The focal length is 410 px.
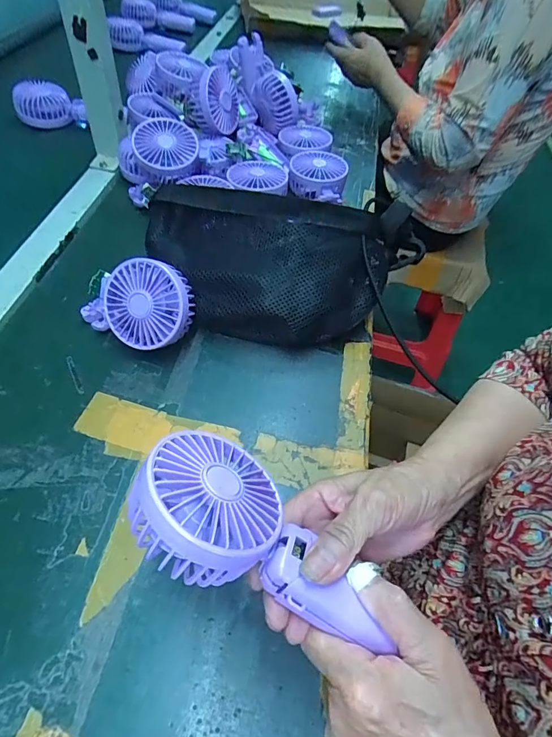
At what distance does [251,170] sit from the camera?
0.596m

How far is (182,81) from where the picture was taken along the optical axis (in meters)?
0.644

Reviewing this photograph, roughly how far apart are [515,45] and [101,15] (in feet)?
1.933

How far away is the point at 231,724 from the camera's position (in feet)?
0.853

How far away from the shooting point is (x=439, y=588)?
31.7 cm

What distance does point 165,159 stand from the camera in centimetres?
56.1

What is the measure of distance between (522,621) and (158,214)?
1.511 ft

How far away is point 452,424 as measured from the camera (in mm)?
323

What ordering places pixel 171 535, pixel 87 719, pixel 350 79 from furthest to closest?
pixel 350 79
pixel 87 719
pixel 171 535

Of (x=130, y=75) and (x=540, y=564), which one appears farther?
(x=130, y=75)

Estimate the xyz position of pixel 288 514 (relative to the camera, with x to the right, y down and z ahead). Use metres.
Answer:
(0.008, 0.095, 0.265)

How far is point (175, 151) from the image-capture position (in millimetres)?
562

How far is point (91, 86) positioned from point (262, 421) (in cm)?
53.9

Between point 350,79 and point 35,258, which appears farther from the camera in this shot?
point 350,79

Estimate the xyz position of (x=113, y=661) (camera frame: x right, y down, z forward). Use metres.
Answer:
(-0.109, 0.197, 0.274)

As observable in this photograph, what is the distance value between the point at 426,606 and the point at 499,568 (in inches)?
3.47

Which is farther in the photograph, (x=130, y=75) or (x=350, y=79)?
(x=350, y=79)

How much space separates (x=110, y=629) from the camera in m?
0.285

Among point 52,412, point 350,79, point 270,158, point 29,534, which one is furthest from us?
point 350,79

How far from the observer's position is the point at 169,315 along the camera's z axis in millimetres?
396

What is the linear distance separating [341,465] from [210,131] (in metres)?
0.551

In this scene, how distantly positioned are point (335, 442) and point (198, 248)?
0.825ft

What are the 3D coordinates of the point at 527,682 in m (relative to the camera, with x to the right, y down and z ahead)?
(0.135, 0.168, 0.219)
